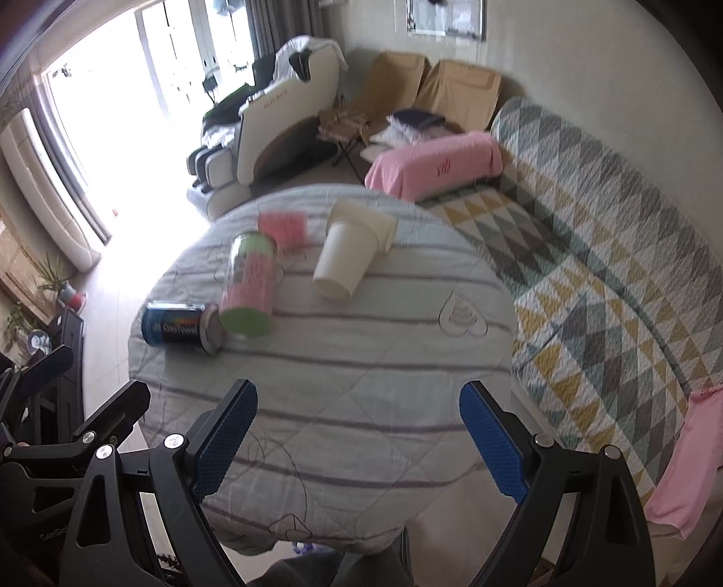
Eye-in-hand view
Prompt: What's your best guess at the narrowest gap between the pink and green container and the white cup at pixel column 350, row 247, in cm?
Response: 5

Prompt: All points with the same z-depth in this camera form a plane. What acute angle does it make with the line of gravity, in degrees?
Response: 54

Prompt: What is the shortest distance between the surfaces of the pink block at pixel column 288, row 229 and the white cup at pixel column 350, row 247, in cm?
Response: 5

